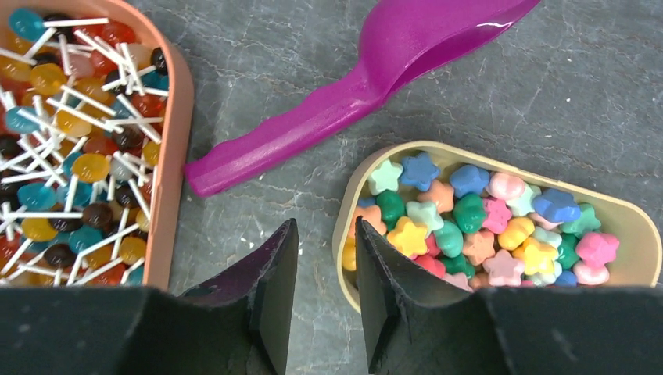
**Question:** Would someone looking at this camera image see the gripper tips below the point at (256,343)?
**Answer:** no

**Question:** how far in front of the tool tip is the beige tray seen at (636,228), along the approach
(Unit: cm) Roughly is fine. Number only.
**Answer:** 3

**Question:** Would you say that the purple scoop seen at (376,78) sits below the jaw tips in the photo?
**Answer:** no

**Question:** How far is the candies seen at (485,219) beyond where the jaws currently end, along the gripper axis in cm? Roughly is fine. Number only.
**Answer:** 3

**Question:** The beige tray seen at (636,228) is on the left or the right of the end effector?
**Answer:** right

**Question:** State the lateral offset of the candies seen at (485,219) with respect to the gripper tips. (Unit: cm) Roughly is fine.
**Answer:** right 10

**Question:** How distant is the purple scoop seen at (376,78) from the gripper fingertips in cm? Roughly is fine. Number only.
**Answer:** 8

